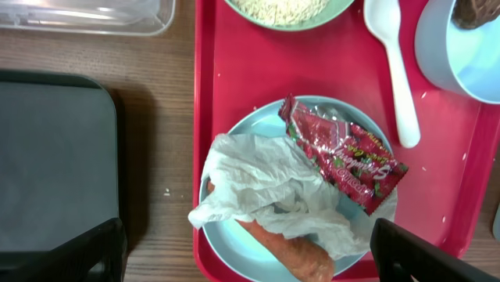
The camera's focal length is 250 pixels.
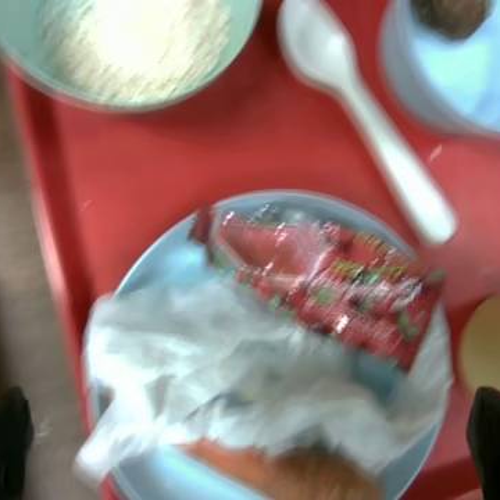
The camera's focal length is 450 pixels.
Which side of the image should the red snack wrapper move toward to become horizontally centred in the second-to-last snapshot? left
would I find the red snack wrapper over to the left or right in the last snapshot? right
